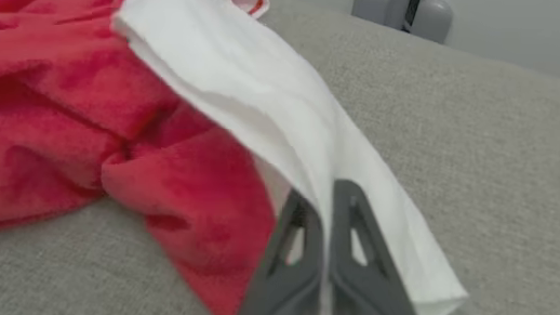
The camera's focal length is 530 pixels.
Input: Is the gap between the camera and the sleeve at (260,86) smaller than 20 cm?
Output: yep
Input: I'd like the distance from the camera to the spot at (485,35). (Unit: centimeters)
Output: 55.2 cm
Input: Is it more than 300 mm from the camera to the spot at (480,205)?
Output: nope
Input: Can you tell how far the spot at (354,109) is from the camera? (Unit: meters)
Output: 0.236 m
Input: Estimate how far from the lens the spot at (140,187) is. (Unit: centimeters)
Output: 15.7 cm
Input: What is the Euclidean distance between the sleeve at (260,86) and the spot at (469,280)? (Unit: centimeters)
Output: 10.6 cm
